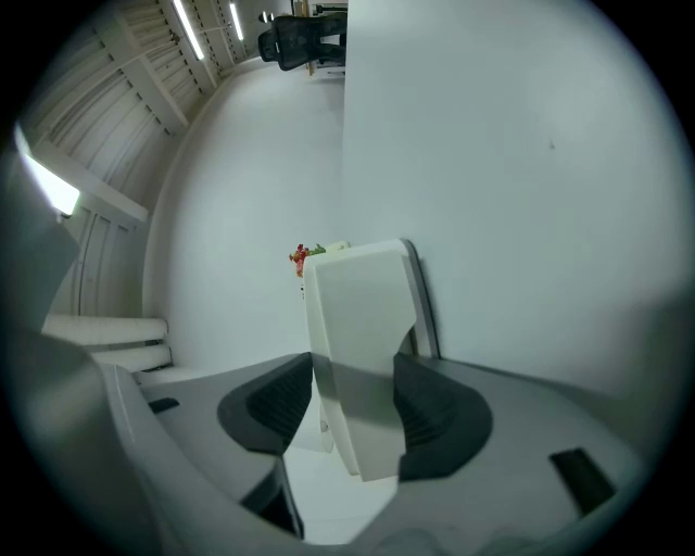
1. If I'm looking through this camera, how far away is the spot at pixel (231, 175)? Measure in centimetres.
120.6 cm
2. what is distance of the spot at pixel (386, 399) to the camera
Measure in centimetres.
8.6 cm
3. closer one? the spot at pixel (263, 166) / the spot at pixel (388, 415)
The spot at pixel (388, 415)
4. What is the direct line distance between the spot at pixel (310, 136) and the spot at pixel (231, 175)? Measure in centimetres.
86.7 cm
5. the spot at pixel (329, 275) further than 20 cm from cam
No
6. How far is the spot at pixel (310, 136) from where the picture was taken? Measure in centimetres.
134.6 cm
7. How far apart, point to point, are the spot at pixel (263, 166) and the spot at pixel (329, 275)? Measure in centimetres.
170.5 cm
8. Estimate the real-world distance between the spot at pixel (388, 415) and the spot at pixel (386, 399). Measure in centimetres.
1.4 cm
